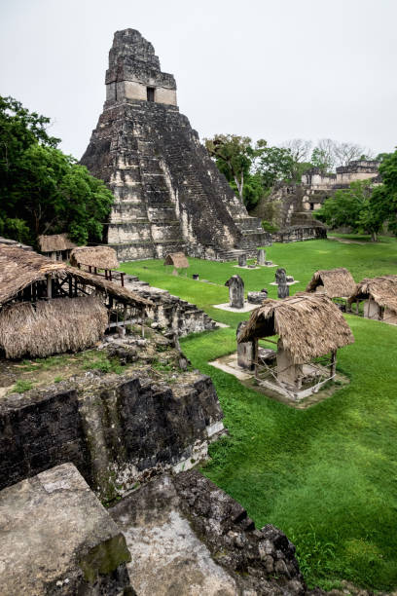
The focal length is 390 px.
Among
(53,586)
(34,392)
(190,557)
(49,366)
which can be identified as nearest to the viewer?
(53,586)

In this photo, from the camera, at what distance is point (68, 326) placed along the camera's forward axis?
23.3 ft

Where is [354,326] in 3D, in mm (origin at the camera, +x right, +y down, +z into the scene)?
(5031, 925, 12570)

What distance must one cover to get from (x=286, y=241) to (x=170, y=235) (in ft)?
42.0

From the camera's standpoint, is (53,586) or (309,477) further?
(309,477)

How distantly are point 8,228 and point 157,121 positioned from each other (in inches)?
698

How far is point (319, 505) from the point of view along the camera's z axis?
5094mm

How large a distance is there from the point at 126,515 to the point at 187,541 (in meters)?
0.66

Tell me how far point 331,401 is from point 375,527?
3282 mm

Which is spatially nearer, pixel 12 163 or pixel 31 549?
pixel 31 549

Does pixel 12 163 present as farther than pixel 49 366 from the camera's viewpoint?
Yes

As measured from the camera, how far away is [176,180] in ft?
95.1

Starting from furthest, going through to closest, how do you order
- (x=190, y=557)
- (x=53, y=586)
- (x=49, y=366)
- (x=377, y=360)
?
1. (x=377, y=360)
2. (x=49, y=366)
3. (x=190, y=557)
4. (x=53, y=586)

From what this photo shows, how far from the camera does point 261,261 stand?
2469 centimetres

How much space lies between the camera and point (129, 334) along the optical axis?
862cm

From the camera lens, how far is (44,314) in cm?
693

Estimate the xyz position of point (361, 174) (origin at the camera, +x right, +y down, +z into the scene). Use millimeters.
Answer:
(20818, -15722, 49844)

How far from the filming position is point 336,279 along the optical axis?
15234 millimetres

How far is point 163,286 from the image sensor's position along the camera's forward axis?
59.6 ft

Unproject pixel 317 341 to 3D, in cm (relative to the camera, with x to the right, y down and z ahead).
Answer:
(234, 85, 765)

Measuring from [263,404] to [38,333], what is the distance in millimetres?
4449

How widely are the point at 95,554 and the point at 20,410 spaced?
2.48 meters

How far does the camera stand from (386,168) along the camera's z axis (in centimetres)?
2322
